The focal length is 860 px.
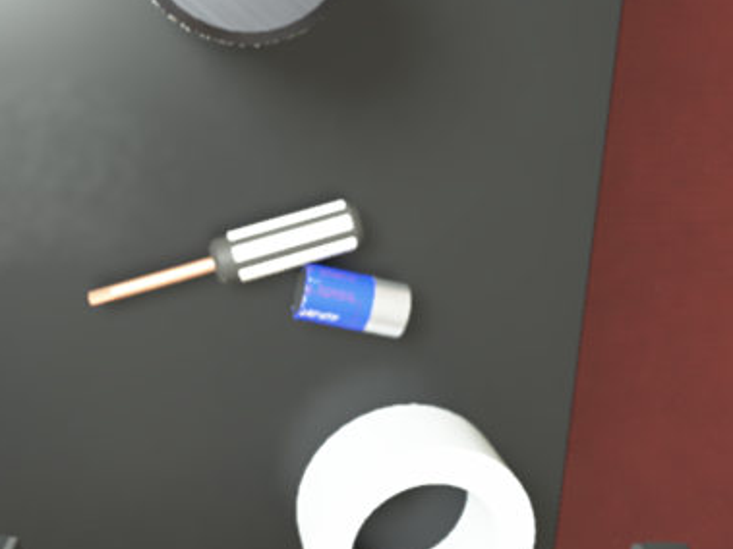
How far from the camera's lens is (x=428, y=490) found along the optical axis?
457 millimetres

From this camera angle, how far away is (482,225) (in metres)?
0.422

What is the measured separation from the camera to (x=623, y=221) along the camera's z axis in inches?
44.11

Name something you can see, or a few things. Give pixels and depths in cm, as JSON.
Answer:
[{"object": "screwdriver", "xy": [262, 250], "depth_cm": 37.9}, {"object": "battery", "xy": [351, 300], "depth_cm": 39.1}]

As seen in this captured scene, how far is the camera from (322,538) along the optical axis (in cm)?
39.6

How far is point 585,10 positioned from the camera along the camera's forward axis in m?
0.403

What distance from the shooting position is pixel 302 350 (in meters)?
0.420

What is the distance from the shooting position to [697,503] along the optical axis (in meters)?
1.277

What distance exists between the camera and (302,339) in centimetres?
41.9
